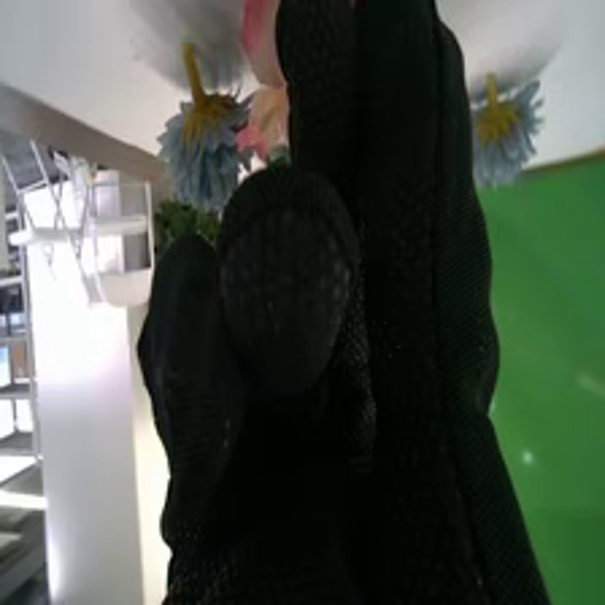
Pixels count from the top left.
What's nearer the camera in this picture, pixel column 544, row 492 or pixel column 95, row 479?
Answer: pixel column 544, row 492
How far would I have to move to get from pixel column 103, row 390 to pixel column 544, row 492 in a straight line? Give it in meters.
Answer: 2.77 m
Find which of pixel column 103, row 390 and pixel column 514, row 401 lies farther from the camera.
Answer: pixel column 103, row 390
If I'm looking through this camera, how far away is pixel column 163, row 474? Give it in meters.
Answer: 2.59 m
